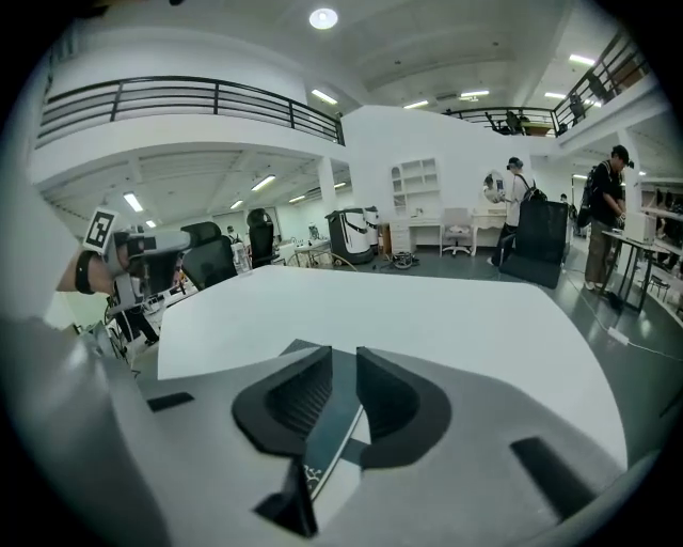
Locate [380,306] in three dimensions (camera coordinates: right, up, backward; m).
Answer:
(0.084, -0.084, -0.341)

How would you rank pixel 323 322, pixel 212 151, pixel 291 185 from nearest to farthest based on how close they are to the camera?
1. pixel 323 322
2. pixel 212 151
3. pixel 291 185

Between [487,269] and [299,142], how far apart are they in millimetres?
3935

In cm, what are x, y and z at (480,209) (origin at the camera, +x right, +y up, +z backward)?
(261.7, 109.3, -237.9)

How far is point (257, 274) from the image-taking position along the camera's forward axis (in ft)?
2.522

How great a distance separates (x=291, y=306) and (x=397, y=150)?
153.01 inches

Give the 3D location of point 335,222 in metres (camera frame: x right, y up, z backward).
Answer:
(-0.126, 0.864, -3.005)

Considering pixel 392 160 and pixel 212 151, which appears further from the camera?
pixel 392 160

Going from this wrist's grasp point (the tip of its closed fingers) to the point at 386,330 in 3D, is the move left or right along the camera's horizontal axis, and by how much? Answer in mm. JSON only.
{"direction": "right", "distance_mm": 85}

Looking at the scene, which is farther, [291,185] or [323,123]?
[291,185]

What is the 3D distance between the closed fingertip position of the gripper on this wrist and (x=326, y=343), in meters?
0.174

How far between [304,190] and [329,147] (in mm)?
2199

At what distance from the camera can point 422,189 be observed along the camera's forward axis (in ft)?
9.522

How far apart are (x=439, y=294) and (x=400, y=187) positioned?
3.493 metres

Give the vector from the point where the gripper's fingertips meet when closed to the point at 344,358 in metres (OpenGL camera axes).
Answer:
(0.010, -0.084, -0.116)

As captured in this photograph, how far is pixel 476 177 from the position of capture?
227.6 centimetres

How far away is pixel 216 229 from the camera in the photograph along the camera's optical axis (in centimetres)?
112.2

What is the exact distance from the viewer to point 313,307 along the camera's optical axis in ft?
1.260

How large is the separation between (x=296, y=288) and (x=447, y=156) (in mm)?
3674

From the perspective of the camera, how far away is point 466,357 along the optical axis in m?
0.173

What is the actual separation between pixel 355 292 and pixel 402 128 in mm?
3994

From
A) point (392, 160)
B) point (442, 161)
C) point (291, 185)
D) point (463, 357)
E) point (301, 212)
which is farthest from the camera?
point (301, 212)

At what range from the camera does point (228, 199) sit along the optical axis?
452.9 centimetres

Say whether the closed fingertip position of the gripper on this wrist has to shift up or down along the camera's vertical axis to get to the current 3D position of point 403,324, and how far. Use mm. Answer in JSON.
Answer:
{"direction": "down", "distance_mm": 49}

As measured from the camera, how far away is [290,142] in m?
2.462

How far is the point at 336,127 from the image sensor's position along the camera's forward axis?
11.714 ft
